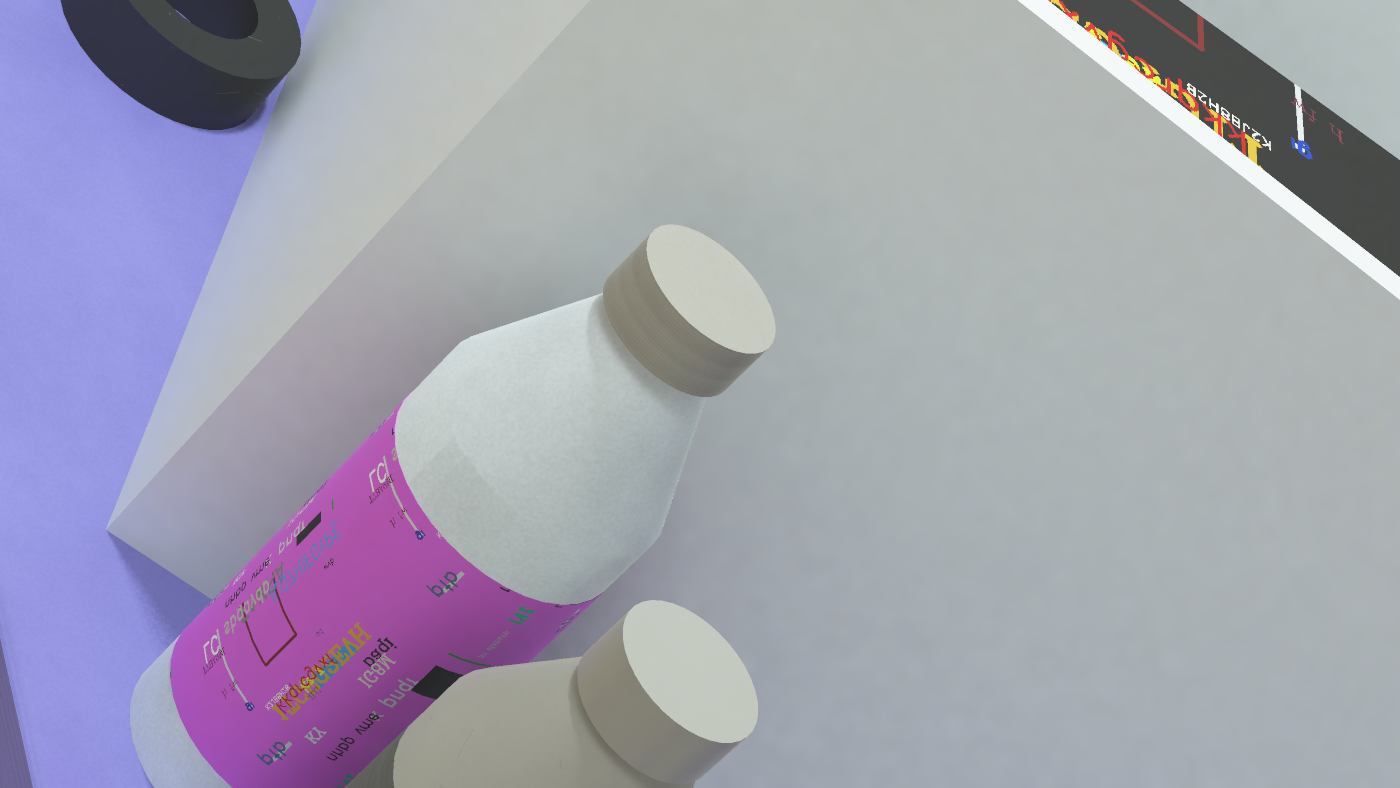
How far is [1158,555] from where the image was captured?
711 mm

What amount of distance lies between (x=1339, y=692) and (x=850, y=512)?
10.9 cm

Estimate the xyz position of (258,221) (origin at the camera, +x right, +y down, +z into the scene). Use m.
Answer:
(-0.101, -0.039, 0.801)

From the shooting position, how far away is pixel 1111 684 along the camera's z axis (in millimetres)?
732

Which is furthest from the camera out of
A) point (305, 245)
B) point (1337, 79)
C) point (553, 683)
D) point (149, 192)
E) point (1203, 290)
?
point (1337, 79)

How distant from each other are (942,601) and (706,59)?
0.134 m

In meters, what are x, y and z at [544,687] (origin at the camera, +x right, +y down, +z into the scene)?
(-0.027, 0.051, 0.616)

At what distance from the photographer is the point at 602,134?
668 mm

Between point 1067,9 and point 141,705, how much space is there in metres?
0.255

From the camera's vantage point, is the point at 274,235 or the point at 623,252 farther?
the point at 274,235

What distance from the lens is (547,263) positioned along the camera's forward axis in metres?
0.686

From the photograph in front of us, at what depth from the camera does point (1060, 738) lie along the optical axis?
74.1 centimetres

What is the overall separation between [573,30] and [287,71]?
215mm

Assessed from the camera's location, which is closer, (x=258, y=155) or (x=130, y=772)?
(x=130, y=772)

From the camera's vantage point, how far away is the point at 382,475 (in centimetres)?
65.7

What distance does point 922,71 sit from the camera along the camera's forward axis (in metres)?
0.653

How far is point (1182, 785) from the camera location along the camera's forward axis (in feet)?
2.445
